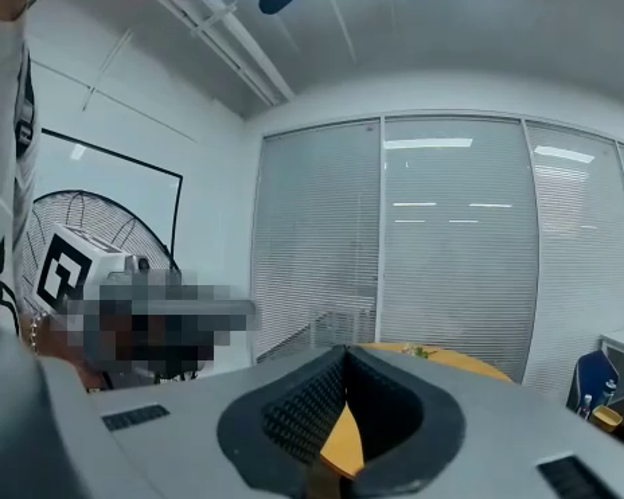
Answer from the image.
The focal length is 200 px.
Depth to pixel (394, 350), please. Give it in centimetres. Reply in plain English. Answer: Measured from the camera, pixel (394, 350) is 107.2 centimetres away.
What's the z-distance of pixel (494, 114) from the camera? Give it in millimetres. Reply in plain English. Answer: Pixel (494, 114) is at a depth of 968 millimetres.
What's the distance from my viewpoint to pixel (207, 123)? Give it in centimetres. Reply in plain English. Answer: In this image, the depth of pixel (207, 123) is roughly 165.6 centimetres.
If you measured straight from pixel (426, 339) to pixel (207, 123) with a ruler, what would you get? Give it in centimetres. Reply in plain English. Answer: From pixel (426, 339) to pixel (207, 123) it is 257.9 centimetres.
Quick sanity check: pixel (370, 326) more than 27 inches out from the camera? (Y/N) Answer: Y
